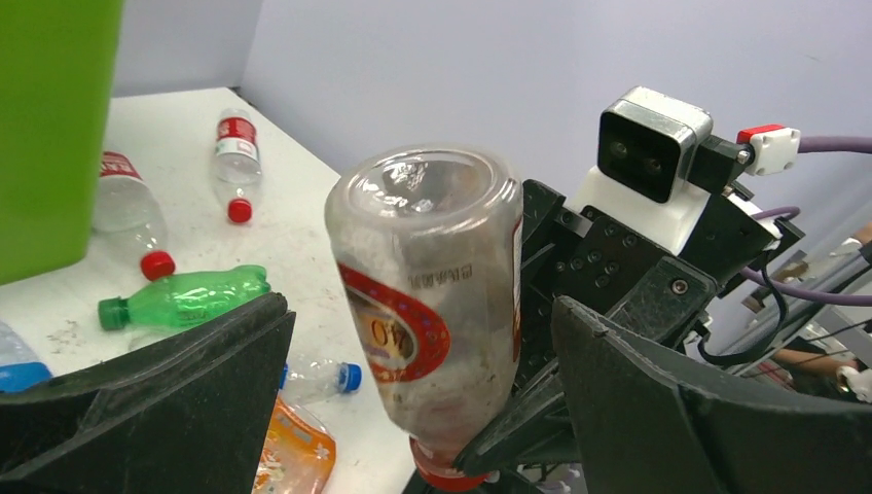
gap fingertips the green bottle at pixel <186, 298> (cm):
39.1
